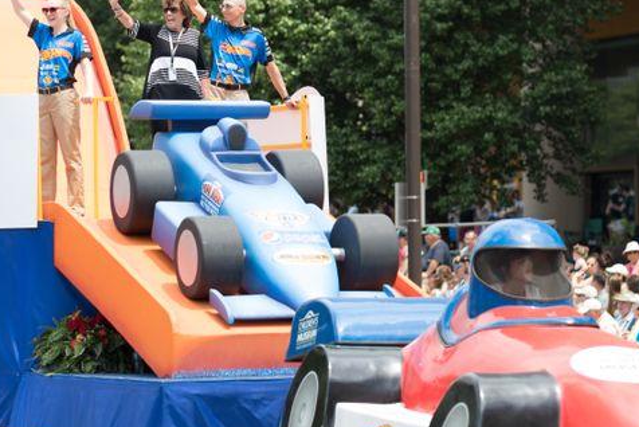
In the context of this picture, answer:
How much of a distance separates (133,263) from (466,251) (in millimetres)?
15056

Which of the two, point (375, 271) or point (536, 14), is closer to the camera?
point (375, 271)

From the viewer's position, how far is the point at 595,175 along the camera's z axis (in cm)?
5555

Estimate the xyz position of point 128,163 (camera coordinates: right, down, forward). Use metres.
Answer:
(-1.50, -0.39, 16.37)

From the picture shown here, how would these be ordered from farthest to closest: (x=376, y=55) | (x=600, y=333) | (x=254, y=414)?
(x=376, y=55), (x=254, y=414), (x=600, y=333)

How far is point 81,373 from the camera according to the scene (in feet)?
51.3

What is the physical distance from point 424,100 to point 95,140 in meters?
20.2

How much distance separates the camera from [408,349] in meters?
13.1

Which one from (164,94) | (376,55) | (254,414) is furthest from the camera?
(376,55)

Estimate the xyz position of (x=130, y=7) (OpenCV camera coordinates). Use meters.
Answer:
(-3.96, -4.32, 43.67)

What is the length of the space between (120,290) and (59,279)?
3.85 feet

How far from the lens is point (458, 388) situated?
37.9 feet

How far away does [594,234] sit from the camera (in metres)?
47.3

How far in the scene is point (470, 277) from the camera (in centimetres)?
1247

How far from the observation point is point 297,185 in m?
17.3

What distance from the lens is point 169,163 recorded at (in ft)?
54.2

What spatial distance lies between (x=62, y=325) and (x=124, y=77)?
88.7 ft

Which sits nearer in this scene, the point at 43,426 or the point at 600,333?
the point at 600,333

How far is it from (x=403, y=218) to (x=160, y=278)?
13.5 m

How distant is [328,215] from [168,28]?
215cm

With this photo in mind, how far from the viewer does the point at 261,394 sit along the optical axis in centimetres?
1474

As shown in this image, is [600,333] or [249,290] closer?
[600,333]

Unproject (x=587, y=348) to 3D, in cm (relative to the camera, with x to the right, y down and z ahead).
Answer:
(152, 76, 1190)
